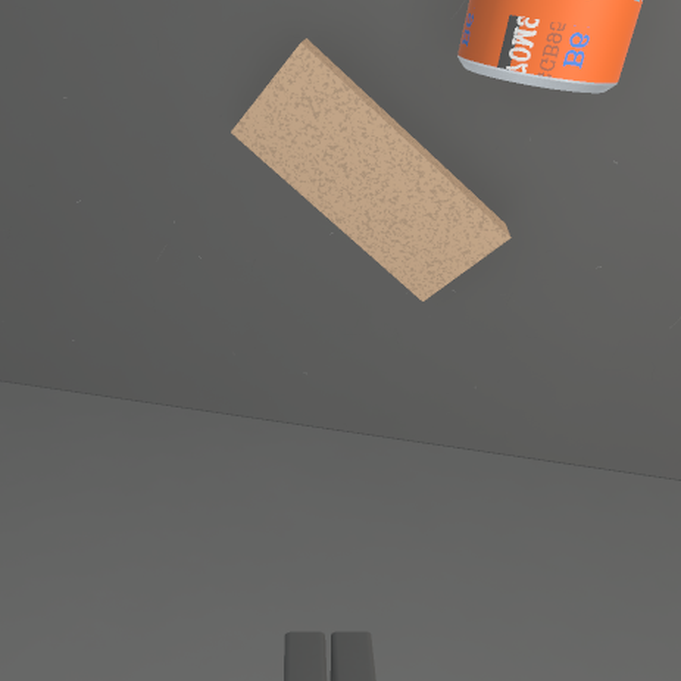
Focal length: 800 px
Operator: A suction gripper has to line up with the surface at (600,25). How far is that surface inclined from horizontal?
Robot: 26 deg
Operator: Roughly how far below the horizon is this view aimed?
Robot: 65 deg
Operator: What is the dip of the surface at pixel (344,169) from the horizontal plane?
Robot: 22 deg
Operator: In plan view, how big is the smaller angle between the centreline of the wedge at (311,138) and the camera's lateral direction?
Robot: 42 deg
